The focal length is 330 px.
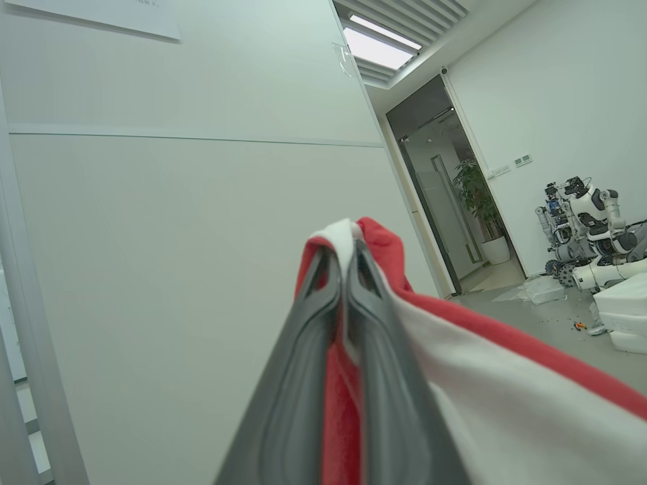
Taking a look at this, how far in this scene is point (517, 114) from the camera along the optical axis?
3615 millimetres

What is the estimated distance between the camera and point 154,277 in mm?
552

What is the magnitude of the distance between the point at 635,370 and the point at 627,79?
291.2 cm

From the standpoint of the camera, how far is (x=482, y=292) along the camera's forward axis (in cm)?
393.5

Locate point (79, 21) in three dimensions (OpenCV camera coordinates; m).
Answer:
(-0.459, -0.416, 0.592)

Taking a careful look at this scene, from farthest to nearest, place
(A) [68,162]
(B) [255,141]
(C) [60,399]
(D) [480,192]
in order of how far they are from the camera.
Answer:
(D) [480,192]
(B) [255,141]
(A) [68,162]
(C) [60,399]

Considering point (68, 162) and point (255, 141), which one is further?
point (255, 141)

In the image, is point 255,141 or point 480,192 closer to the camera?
point 255,141

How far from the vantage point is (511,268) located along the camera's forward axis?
459.3 cm

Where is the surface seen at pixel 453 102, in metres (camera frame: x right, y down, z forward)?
(1.632, -1.762, 4.025)

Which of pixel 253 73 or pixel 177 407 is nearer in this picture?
pixel 177 407

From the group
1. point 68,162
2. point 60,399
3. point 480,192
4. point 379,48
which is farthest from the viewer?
point 480,192

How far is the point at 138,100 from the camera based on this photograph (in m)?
0.62

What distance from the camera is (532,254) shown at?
379.3 cm

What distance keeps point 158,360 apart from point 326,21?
1.20m

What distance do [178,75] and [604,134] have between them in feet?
13.05

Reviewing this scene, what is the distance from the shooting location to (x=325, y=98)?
1.00 m

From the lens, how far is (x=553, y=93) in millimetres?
3310

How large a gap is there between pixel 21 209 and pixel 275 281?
16.70 inches

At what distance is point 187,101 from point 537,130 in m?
3.99

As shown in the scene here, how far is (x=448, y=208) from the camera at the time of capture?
4.76m

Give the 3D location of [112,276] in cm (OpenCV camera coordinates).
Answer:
(-32.7, 5.2, 51.4)

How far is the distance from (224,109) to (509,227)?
4.00 m
